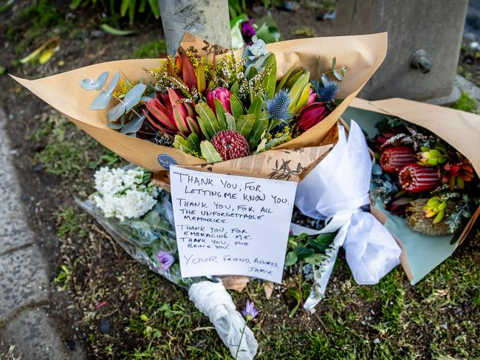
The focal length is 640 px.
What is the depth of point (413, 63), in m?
1.256
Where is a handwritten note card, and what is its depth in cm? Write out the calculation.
Pixel: (230, 223)
Endpoints: (173, 204), (286, 241)
Size in the image = √((286 - 173)² + (241 - 204)²) = 119 px
Actual size ≈ 18.3 cm
Depth = focal length × actual size / size in the image = 640 × 18.3 / 119 = 98.4 cm
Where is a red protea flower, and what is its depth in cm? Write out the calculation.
Pixel: (171, 114)
Endpoints: (147, 100), (199, 131)
Size in the image = √((199 - 147)² + (131 - 100)²) = 61 px
Actual size ≈ 8.7 cm
Depth = focal length × actual size / size in the image = 640 × 8.7 / 61 = 91.3 cm
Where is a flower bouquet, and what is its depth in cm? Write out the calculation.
Pixel: (219, 101)
Endpoints: (21, 83), (364, 83)
Size in the image = 364 - 21 = 343 px
Actual size ≈ 49.2 cm
Depth = focal length × actual size / size in the image = 640 × 49.2 / 343 = 91.8 cm
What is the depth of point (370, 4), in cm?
119.9
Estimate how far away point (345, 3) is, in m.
1.296
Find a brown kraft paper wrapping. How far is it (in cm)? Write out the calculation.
Pixel: (284, 53)
Endpoints: (15, 80), (379, 65)
Size in the image = √((379 - 15)² + (80 - 65)²) = 364 px
Actual size ≈ 52.3 cm
Depth = focal length × actual size / size in the image = 640 × 52.3 / 364 = 92.0 cm
